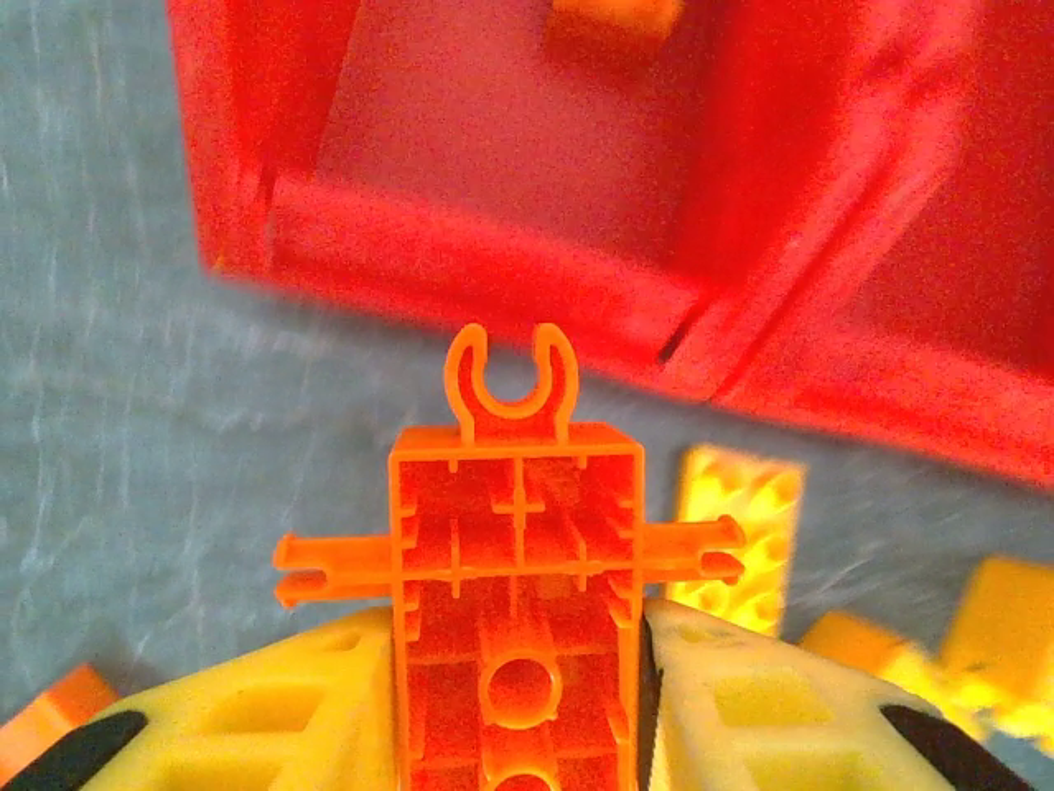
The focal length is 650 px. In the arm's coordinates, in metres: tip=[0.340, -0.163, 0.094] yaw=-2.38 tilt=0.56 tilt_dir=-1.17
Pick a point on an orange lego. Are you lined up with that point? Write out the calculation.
Orange lego: pixel (516, 561)
Spot straight below the gripper: (527, 636)
Error right in the image ≈ -0.005 m
Error up in the image ≈ 0.014 m
Image right, in the arm's axes = (cos(yaw), sin(yaw)) = (cos(-2.38), sin(-2.38)) = (-0.724, -0.690)
Image up, in the arm's axes = (-sin(yaw), cos(yaw)) = (0.690, -0.724)
Move = error right × image right + error up × image up = -0.005 × (-0.724, -0.690) + 0.014 × (0.690, -0.724) = (0.013, -0.007) m
Goal = tip + move = (0.340, -0.163) + (0.013, -0.007) = (0.353, -0.170) m
Distance to move = √(0.013² + (-0.007)²) = 0.015 m
Lined up (within 0.02 m)? 0.015 < 0.02, so yes
